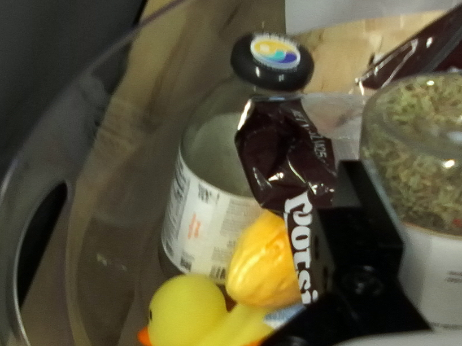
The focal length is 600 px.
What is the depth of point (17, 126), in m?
0.435
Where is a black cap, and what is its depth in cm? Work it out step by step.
Pixel: (269, 57)
Opposite edges: (231, 54), (313, 69)
Size in pixels = sqrt((313 - 231)**2 + (69 - 54)**2) = 83 px
Physical size ~ 4.1 cm
Depth = focal length * physical size / size in pixels = 600 * 4.1 / 83 = 29.6 cm
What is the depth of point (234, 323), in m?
0.327
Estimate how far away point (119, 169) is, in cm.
34.1
